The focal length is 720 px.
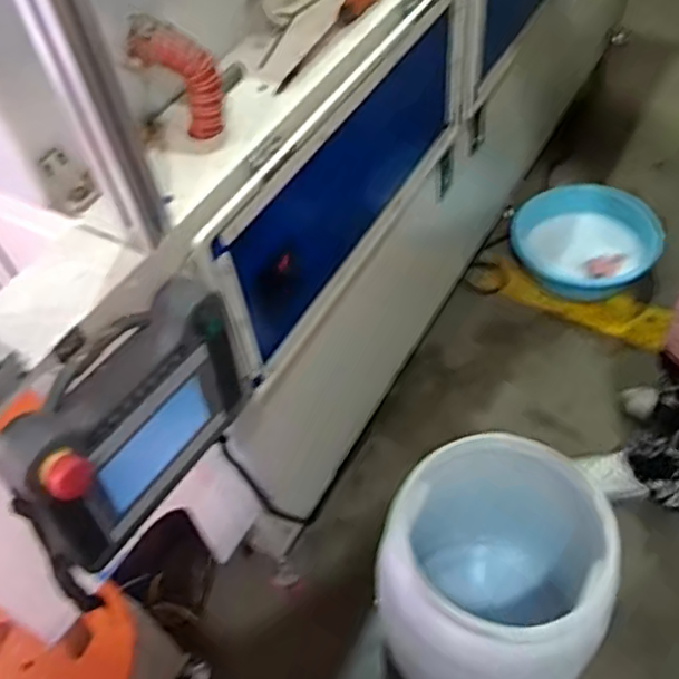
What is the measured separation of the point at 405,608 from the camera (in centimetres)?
109.9

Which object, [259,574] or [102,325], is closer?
[102,325]

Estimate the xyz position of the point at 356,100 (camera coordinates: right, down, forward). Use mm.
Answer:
(22, -321, 963)

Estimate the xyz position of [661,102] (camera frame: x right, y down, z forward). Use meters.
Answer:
(0.951, -0.701, 2.111)

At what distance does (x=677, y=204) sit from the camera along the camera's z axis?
2.00m

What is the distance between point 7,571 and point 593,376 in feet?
4.32

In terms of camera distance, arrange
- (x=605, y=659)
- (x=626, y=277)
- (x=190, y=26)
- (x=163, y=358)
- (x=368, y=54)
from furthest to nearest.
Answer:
1. (x=626, y=277)
2. (x=605, y=659)
3. (x=368, y=54)
4. (x=190, y=26)
5. (x=163, y=358)

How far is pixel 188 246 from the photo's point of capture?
0.80 meters

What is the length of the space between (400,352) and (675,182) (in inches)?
40.01

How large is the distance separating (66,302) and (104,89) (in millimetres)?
219

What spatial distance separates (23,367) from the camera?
2.177 feet

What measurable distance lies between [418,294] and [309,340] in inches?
22.38

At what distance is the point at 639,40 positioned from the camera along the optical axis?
2.21m

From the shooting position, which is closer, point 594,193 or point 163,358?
point 163,358

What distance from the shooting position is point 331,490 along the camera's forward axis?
5.098 ft

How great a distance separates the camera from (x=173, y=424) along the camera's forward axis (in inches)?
31.93

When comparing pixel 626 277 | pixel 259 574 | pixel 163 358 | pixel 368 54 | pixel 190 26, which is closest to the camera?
pixel 163 358

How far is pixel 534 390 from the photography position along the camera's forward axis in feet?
5.40

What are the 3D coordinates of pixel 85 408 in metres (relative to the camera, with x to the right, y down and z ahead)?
(-0.249, 0.068, 0.704)

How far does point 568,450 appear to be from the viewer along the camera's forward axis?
1500 mm

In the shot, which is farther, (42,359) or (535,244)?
(535,244)

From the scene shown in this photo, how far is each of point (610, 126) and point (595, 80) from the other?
159 mm

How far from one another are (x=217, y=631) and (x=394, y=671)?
352 mm
